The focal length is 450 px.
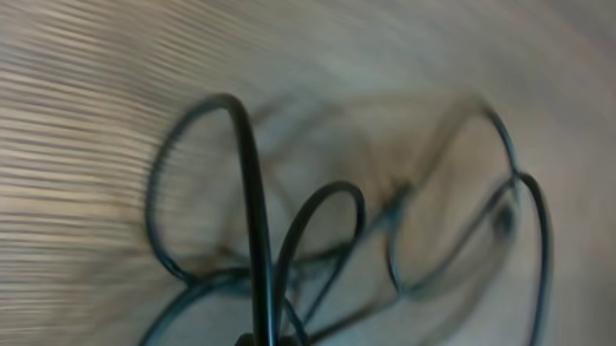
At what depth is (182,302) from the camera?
17.4cm

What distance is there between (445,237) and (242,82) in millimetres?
158

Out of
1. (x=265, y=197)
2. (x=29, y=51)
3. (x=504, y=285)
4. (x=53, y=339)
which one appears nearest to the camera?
(x=29, y=51)

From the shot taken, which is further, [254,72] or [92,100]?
[254,72]

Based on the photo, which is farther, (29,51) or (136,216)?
(136,216)

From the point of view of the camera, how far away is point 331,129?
195 mm

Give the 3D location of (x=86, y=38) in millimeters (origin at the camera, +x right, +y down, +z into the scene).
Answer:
(-67, -41, 132)

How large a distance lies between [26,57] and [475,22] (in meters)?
0.20

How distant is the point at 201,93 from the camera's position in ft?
0.52

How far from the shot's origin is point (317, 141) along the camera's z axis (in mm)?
193

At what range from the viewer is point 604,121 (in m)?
0.33

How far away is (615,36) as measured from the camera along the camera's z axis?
0.31 metres

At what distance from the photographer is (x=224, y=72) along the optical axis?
0.16 metres

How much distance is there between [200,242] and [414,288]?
5.53 inches

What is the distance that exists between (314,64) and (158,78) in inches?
2.49

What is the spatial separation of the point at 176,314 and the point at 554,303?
32.5 centimetres

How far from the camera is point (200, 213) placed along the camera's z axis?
16.9cm

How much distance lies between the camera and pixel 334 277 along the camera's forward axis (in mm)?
220

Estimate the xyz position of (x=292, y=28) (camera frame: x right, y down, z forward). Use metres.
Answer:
(-0.006, -0.054, 0.172)

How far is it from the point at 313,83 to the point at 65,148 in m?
0.10

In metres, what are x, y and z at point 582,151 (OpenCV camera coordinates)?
(0.189, -0.014, 0.327)

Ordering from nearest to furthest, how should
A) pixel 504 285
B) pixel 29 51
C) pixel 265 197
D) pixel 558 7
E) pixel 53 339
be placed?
1. pixel 29 51
2. pixel 53 339
3. pixel 265 197
4. pixel 558 7
5. pixel 504 285

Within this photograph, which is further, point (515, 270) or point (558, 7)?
point (515, 270)
